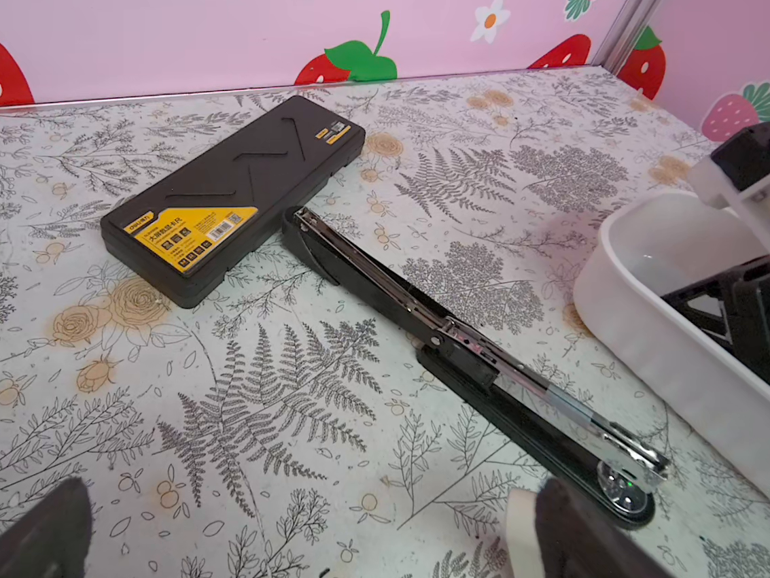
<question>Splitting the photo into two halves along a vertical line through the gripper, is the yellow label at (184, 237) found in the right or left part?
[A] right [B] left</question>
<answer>[B]</answer>
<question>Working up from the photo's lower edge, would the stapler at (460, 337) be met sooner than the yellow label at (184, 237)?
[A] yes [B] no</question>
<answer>[A]</answer>
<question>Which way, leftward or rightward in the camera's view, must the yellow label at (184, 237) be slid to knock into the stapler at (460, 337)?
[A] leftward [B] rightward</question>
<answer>[B]</answer>
